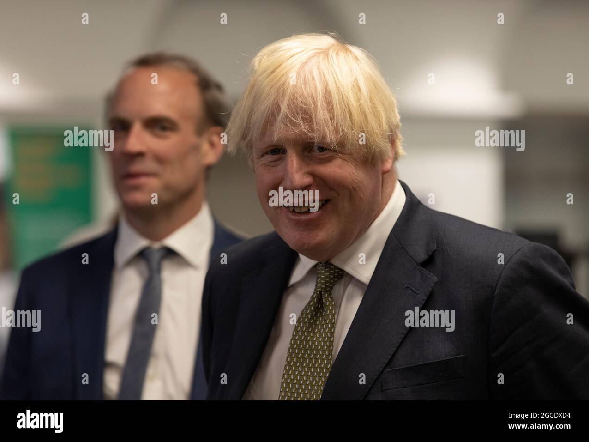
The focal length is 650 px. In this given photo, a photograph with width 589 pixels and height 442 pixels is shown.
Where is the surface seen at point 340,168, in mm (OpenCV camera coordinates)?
(106, -120, 1501)

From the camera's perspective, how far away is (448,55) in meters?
4.18

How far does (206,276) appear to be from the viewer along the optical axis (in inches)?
76.1

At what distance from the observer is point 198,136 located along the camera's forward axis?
8.02 feet

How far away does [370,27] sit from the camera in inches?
155

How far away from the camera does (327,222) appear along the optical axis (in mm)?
1515

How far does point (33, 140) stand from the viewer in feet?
13.9

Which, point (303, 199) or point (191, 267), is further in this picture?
point (191, 267)

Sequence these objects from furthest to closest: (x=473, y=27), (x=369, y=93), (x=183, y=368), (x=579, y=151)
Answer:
(x=579, y=151), (x=473, y=27), (x=183, y=368), (x=369, y=93)

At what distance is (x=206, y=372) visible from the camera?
199cm

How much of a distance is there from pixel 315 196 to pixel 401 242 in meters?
0.23

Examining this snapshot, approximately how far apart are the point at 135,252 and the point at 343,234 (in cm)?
110

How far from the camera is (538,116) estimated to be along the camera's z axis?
4573mm

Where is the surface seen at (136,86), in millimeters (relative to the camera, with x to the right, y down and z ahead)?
(-580, -496, 2394)

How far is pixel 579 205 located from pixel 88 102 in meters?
3.82

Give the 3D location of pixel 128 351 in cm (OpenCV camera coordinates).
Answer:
(-57, 45, 222)

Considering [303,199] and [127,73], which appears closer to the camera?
[303,199]

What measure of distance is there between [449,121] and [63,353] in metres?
2.81

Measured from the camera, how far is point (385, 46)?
4048 millimetres

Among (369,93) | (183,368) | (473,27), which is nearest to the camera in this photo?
(369,93)

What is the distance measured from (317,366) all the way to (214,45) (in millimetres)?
3429

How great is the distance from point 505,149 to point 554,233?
2.67ft

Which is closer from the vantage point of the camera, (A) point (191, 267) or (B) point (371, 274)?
(B) point (371, 274)
